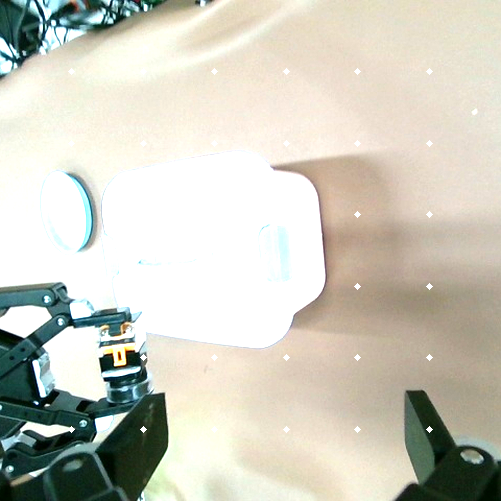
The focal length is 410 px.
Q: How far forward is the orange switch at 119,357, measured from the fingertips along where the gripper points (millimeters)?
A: Approximately 182 mm
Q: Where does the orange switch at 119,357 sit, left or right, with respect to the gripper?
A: Left
